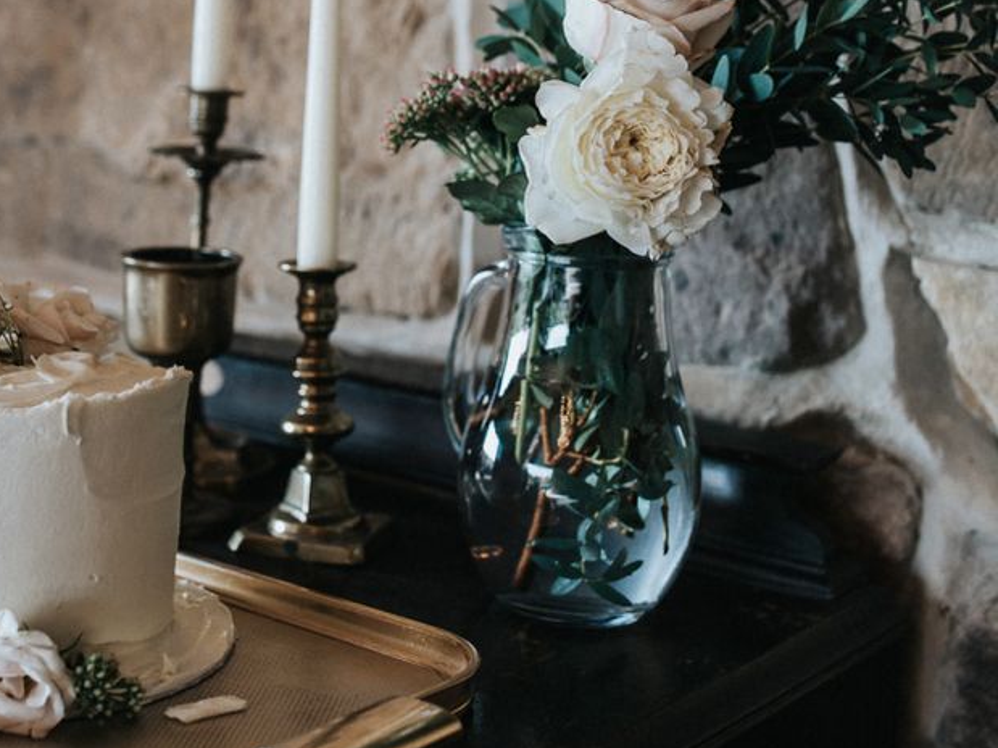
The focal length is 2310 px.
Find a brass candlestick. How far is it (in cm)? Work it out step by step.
Position in the image: (316, 426)
Edges: (310, 561), (320, 271)
Apparent span = √((320 − 310)² + (561 − 271)²) = 290 px
Actual span ≈ 15.8 cm
Distance = focal length × actual span ÷ apparent span = 2310 × 15.8 ÷ 290 = 125.9 cm
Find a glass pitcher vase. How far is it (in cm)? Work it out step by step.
Position in the image: (573, 432)
Edges: (534, 232), (595, 626)
Apparent span = √((595 − 534)² + (626 − 232)²) = 399 px
Actual span ≈ 19.5 cm
Distance = focal length × actual span ÷ apparent span = 2310 × 19.5 ÷ 399 = 112.9 cm
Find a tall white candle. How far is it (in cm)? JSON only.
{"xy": [323, 112], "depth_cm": 122.6}
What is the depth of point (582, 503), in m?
1.120
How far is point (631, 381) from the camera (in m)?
1.119
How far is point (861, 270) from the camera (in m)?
1.275
